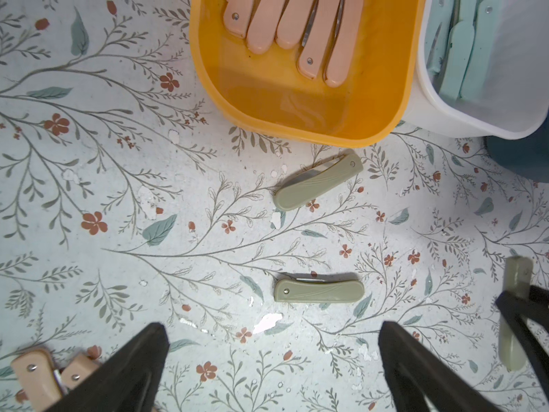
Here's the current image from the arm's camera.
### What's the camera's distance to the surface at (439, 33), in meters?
~0.238m.

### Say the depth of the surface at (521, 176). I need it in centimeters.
~28.8cm.

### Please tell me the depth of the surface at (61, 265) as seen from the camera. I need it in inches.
~7.6in.

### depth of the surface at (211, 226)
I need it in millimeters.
~217mm.

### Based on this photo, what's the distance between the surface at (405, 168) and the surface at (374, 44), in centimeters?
~12.2cm.

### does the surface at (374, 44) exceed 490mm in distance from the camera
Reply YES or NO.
NO.

